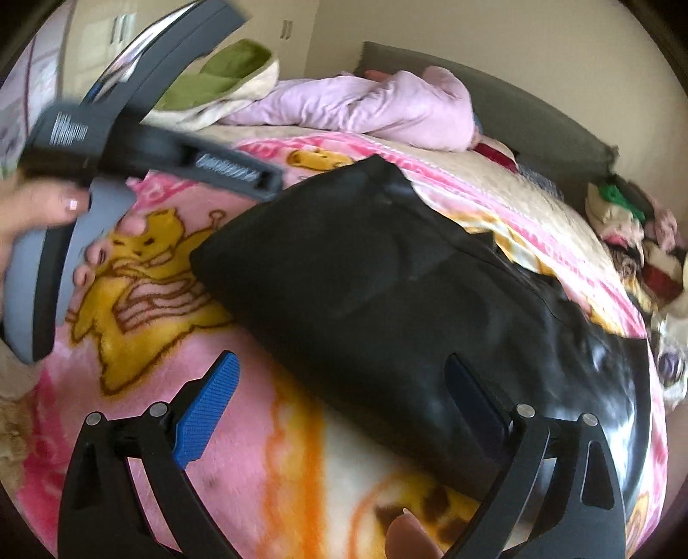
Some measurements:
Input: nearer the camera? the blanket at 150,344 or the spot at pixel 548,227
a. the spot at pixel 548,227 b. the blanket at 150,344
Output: b.
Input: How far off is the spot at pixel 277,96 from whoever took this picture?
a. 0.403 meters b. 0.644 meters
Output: b.
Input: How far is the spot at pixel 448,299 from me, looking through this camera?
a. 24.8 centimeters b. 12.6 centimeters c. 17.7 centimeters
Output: c.
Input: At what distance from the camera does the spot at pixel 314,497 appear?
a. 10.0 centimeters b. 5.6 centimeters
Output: a.
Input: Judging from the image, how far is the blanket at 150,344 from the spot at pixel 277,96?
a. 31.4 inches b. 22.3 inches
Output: a.
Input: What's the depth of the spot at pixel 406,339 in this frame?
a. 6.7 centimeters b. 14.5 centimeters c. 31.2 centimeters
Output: b.
